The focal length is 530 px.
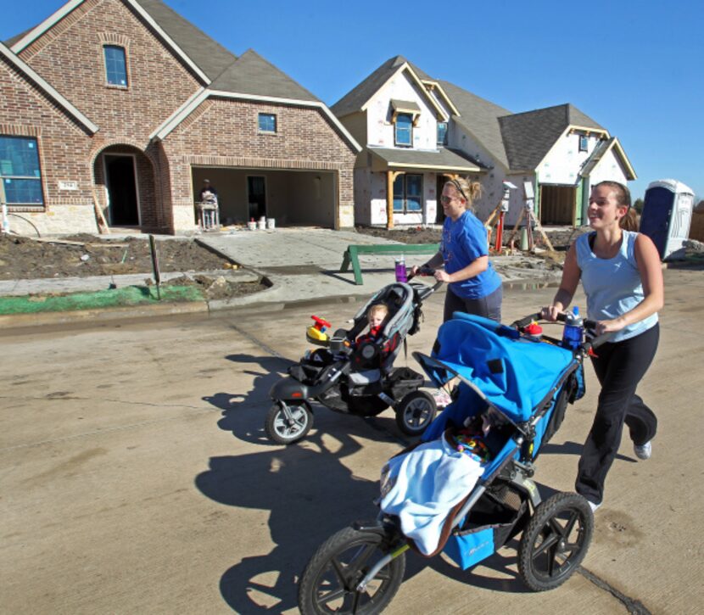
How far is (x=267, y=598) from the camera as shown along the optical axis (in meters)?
2.44

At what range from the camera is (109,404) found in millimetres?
4773

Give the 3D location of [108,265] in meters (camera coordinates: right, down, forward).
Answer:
(-5.46, -0.93, 11.82)

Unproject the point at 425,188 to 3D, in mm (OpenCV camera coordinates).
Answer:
(3647, -5902, 26250)

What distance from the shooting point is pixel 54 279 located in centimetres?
1062

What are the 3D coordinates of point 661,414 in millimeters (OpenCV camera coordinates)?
(2685, 928, 4586)

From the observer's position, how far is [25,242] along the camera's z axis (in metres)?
13.6

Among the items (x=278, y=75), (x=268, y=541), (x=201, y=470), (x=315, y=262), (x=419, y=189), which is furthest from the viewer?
(x=419, y=189)

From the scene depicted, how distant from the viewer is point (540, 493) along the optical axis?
3297 mm

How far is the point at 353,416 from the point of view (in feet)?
15.1

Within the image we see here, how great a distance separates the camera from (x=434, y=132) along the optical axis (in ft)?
88.2

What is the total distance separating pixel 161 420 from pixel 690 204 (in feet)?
57.9

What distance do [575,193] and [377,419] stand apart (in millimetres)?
28664

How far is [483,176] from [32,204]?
67.6 ft

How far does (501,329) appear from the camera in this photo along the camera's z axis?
106 inches

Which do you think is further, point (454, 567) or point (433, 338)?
point (433, 338)

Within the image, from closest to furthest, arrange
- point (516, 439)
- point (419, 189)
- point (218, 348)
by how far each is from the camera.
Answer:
point (516, 439)
point (218, 348)
point (419, 189)

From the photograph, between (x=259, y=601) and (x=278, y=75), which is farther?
(x=278, y=75)

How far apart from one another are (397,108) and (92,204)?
1437cm

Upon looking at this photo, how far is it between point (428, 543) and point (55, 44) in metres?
21.4

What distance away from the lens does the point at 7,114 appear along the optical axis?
53.5ft

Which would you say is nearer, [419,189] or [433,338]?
[433,338]

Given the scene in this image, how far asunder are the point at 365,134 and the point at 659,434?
2292 cm
